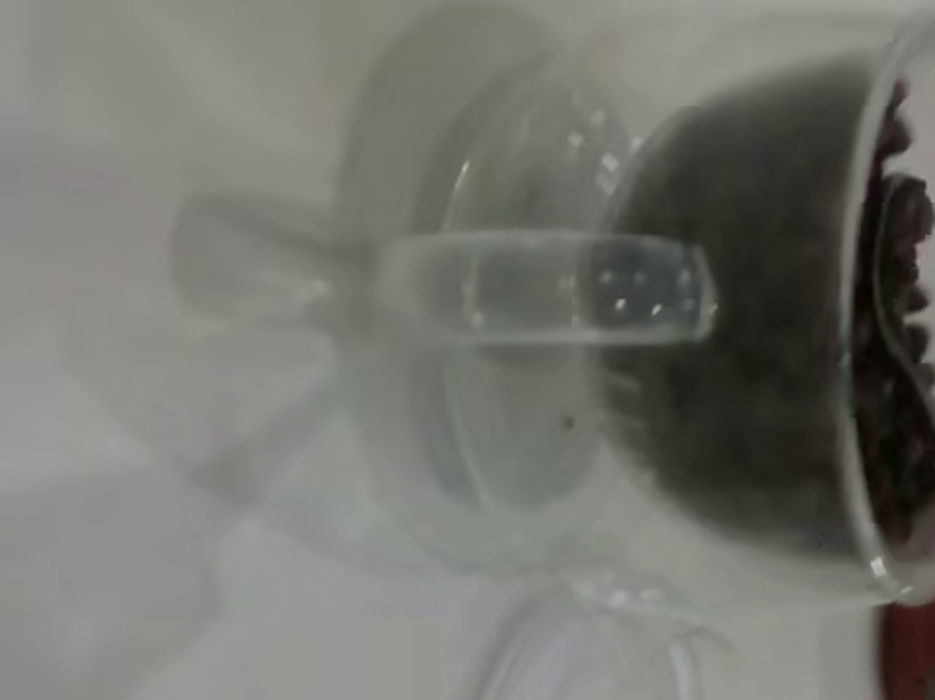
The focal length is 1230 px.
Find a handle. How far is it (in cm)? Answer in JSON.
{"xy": [253, 259], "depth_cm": 18.1}
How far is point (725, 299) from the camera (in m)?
0.16
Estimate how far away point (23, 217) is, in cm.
15.0
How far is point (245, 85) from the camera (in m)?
0.18
